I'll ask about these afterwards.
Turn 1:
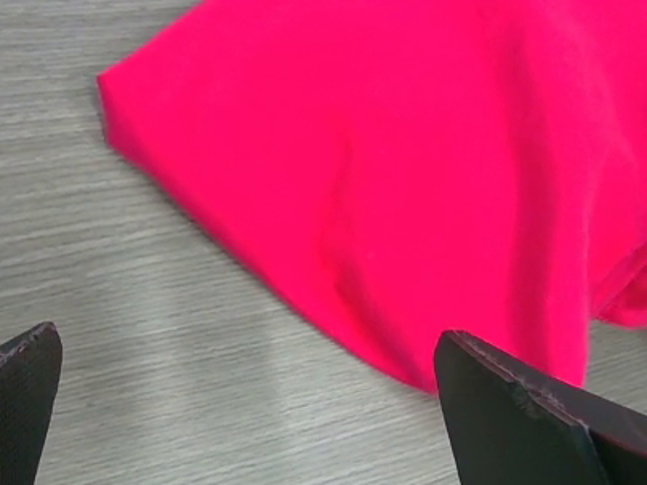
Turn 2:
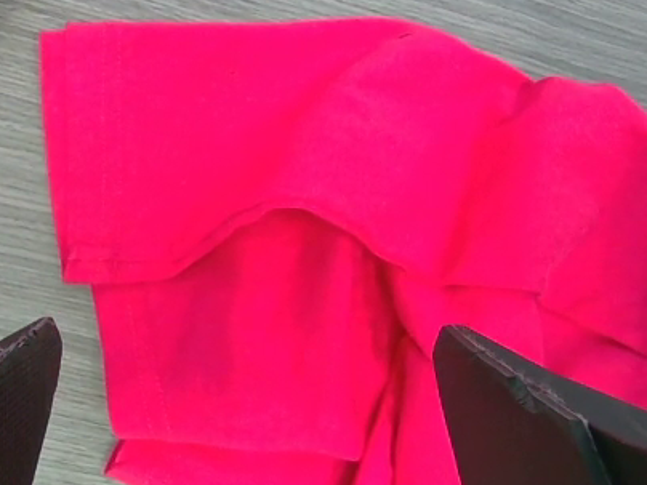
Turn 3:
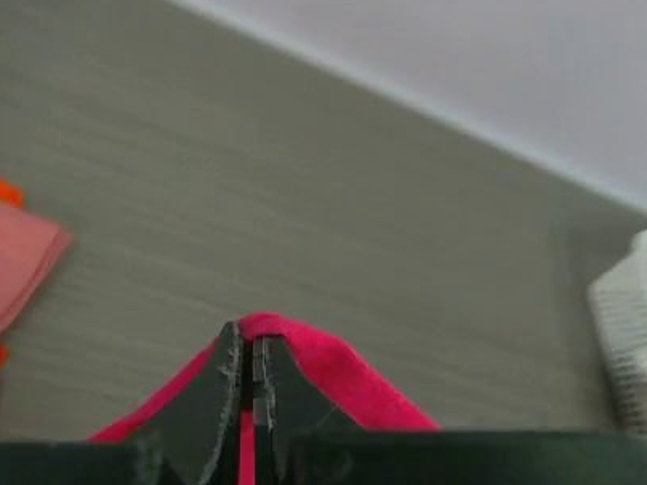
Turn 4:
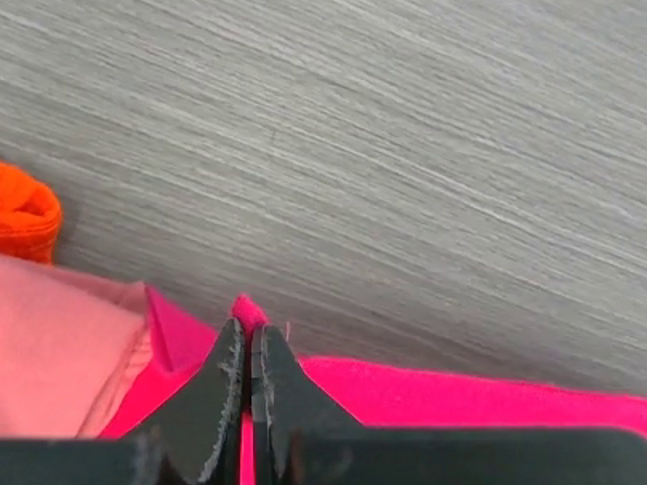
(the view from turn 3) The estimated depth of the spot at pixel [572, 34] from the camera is 67.3 cm.
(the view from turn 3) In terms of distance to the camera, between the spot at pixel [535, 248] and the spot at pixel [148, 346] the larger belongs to the spot at pixel [535, 248].
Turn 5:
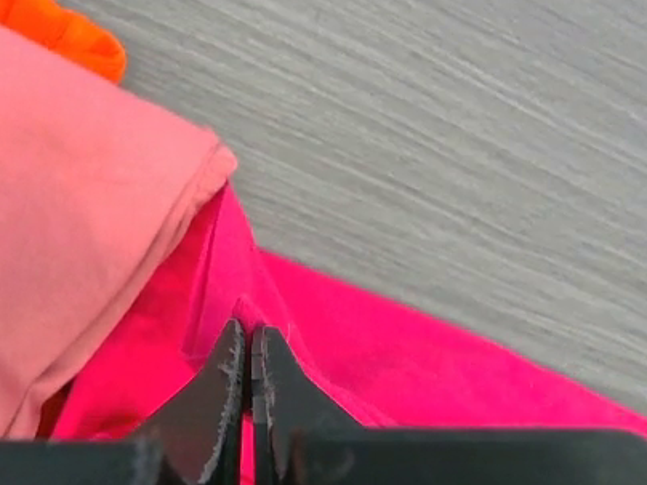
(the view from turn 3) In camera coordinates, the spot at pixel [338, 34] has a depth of 70.9 cm.
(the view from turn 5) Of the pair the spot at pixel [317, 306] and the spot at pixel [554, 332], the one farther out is the spot at pixel [554, 332].
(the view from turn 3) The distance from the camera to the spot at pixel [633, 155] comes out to 83.6 cm.
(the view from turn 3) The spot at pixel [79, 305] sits 52.3 cm from the camera.
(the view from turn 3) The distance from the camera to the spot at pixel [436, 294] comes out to 70.5 cm.
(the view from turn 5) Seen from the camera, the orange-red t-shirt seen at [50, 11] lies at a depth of 22.8 cm.
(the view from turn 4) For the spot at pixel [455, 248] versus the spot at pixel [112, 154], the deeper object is the spot at pixel [455, 248].
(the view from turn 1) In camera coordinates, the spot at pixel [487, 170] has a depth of 28.2 cm.
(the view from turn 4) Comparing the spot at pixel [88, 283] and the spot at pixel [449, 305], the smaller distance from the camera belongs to the spot at pixel [88, 283].
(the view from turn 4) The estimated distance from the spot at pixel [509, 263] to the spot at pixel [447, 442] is 27.6 cm.
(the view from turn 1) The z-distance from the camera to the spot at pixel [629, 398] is 33.5 cm.
